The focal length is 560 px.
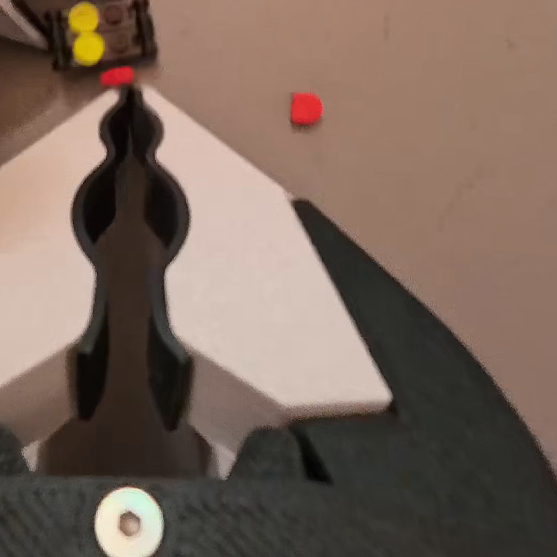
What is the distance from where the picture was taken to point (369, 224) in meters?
0.16

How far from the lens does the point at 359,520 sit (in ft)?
0.20

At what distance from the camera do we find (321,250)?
0.296ft

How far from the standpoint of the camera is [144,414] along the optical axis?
0.16 m

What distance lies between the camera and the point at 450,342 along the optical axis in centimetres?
8.3

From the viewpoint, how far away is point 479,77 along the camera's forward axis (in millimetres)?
156

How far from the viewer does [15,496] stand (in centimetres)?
5.4

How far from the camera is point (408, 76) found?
15.4 cm

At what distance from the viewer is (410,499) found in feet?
0.22
